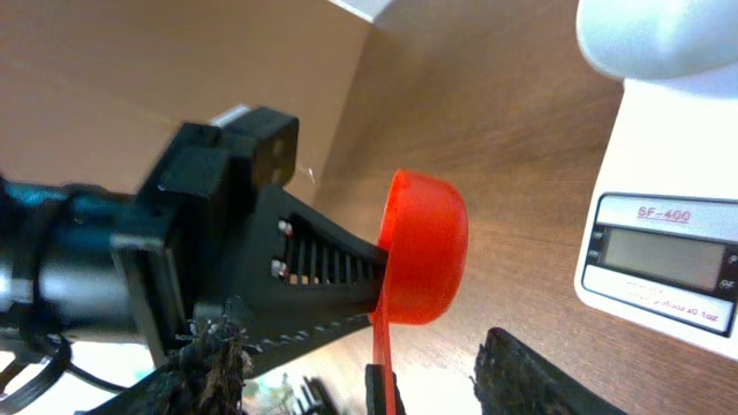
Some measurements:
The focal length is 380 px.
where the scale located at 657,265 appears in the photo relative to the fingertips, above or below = above
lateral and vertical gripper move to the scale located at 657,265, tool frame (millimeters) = right 139, down 28
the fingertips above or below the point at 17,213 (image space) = below
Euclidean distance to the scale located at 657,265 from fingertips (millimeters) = 163
